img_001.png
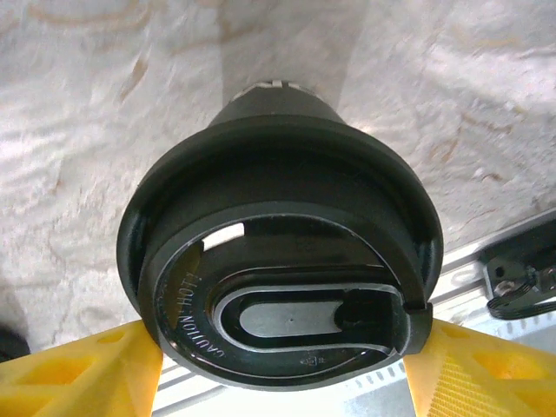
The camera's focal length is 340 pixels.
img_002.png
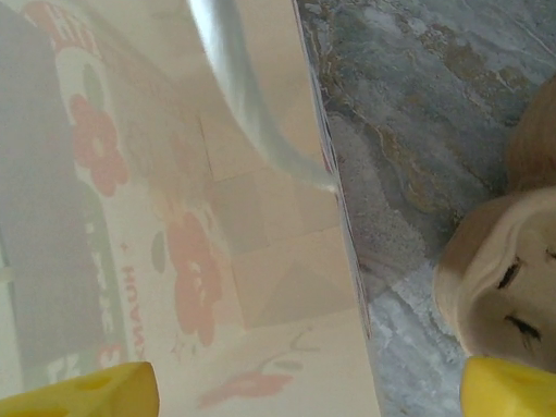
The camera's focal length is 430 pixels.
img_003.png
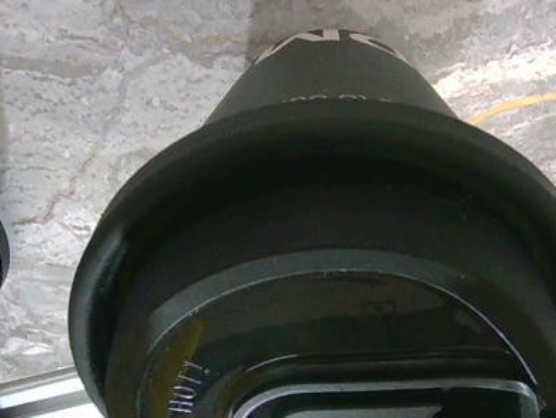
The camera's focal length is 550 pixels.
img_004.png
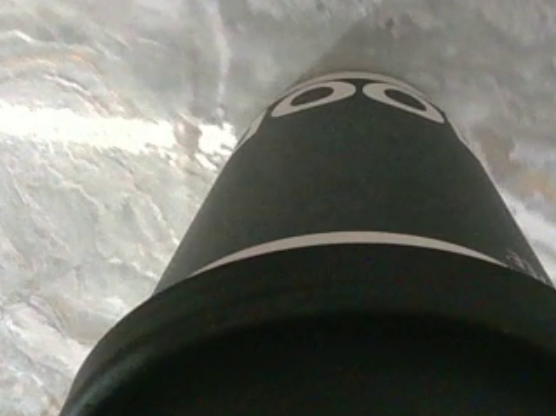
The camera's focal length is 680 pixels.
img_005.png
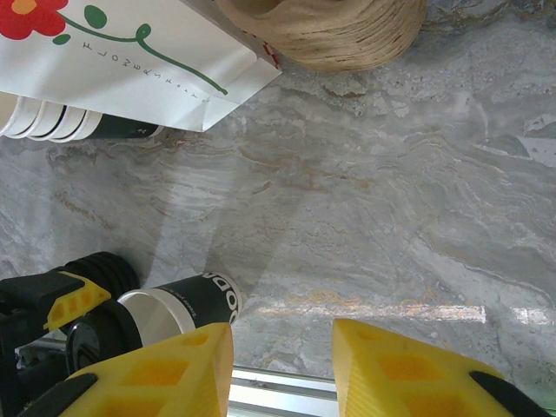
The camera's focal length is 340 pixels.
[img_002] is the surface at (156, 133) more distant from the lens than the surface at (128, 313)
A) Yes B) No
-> A
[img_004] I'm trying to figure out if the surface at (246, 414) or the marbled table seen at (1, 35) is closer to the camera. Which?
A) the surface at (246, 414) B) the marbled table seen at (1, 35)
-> A
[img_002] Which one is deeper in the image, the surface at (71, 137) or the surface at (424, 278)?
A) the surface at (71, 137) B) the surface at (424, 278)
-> B
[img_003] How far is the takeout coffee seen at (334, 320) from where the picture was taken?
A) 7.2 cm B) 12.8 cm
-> A
